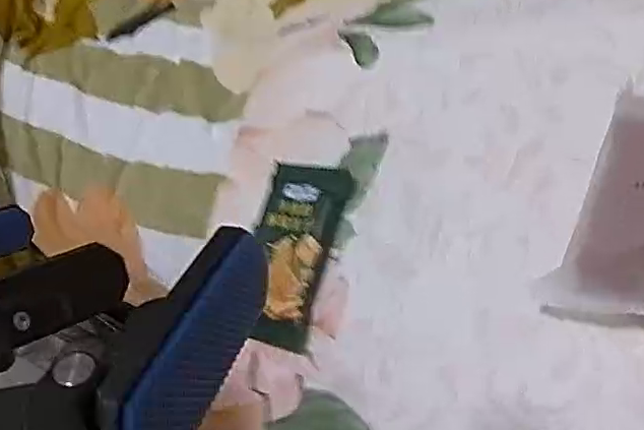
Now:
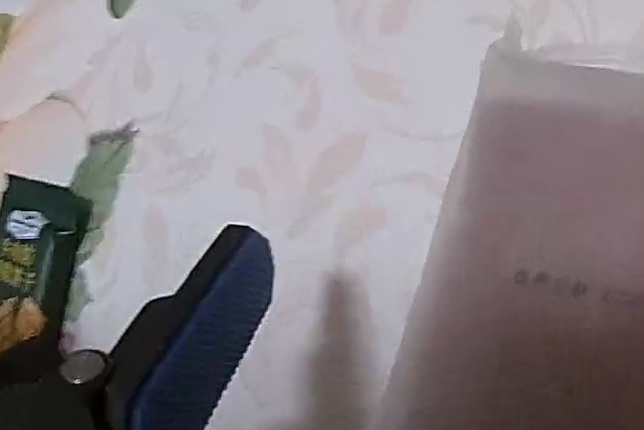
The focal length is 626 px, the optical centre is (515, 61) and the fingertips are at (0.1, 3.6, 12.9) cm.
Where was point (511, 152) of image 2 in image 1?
[628, 146]
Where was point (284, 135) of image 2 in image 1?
[496, 138]
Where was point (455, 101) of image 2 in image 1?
[594, 122]
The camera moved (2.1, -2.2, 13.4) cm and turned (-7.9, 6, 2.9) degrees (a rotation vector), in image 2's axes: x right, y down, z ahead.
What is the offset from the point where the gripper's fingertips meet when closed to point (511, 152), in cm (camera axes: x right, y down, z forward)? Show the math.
In image 1: (628, 146)
Lens distortion: small
Without the rotation = (628, 146) rotated by (7.9, -6, -2.9) degrees = (562, 55)
Parallax in y = 55 - 152 = -97 px
Pixels from centre = 55 - 61 = -6 px
Depth = (focal length * move down - pixels from centre * move ahead) / parallax = (626 * (-2.2) - (-6) * 13.4) / (-97) = (-1377.2 - (-80.4)) / (-97) = -1296.8 / (-97) = 13.4 cm
Right of the camera = (x - centre x) * depth / focal length = (511 - 515) * 13.4 / 626 = -0.1 cm
Down from the camera = (y - centre y) * depth / focal length = (152 - 61) * 13.4 / 626 = 1.9 cm
From the fingertips = (right, down, depth) - fingertips = (-0.1, 1.9, 13.4) - (0.1, 3.6, 12.9) = (-0.2, -1.7, 0.5) cm
Would the fingertips close on that exact spot? maybe
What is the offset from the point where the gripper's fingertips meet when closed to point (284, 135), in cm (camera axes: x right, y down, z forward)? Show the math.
In image 1: (496, 138)
Lens distortion: too large to triangulate
Depth ~ 15.1 cm
Right of the camera ~ -5.9 cm
Down from the camera ~ 1.9 cm
From the fingertips = (right, down, depth) - fingertips = (-5.9, 1.9, 15.1) - (0.1, 3.6, 12.9) = (-6.0, -1.7, 2.2) cm
Would the fingertips close on that exact spot? no
